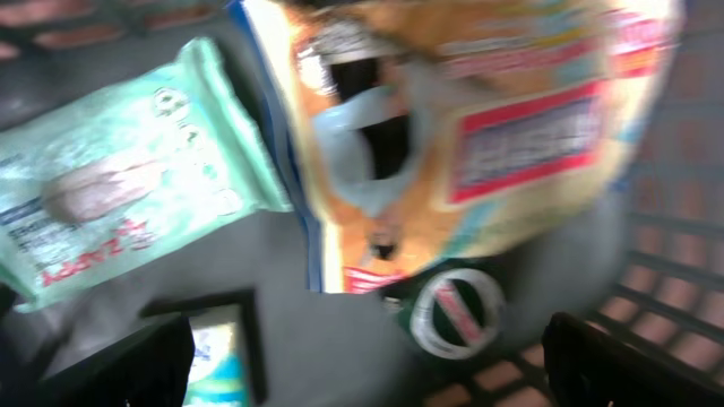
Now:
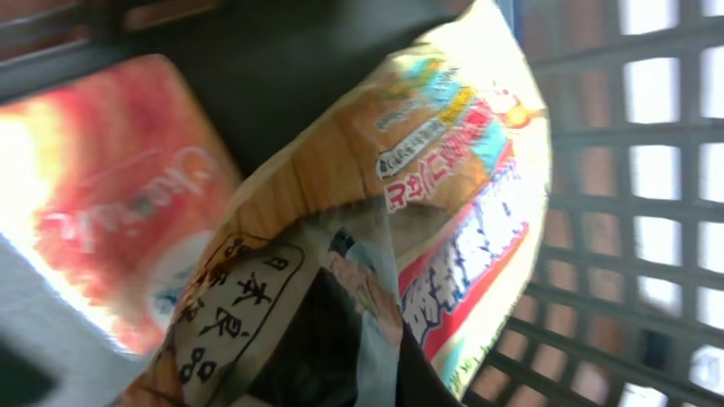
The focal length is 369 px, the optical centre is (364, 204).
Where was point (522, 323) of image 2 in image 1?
[631, 293]
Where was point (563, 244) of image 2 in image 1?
[692, 216]
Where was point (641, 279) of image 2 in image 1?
out of view
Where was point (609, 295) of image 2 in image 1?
out of view
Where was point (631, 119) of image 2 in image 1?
out of view
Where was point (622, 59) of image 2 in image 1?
out of view
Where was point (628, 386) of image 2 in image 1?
out of view
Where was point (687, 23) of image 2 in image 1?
out of view
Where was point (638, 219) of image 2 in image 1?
out of view
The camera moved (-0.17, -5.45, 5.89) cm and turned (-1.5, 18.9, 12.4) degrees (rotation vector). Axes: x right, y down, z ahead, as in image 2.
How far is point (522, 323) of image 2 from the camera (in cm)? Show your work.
In image 1: (631, 293)
Lens distortion: small
Without the rotation = (631, 293) rotated by (1.5, -18.9, -12.4) degrees = (486, 232)
Shift in y = 232 - 323 = -91 px
Pixels from centre = 232 - 204 = 28 px
Depth = (focal length · move down - pixels from centre · move ahead) / shift = (369 · (-5.45) - 28 · 5.89) / (-91) = (-2011.05 - 164.92) / (-91) = -2175.97 / (-91) = 23.9 cm
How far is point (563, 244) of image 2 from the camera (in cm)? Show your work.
In image 1: (692, 216)
Lens distortion: small
Without the rotation = (692, 216) rotated by (1.5, -18.9, -12.4) degrees = (515, 159)
Shift in y = 159 - 244 = -85 px
Pixels from centre = 159 - 204 = -45 px
Depth = (focal length · move down - pixels from centre · move ahead) / shift = (369 · (-5.45) - (-45) · 5.89) / (-85) = (-2011.05 - (-265.05)) / (-85) = -1746 / (-85) = 20.5 cm
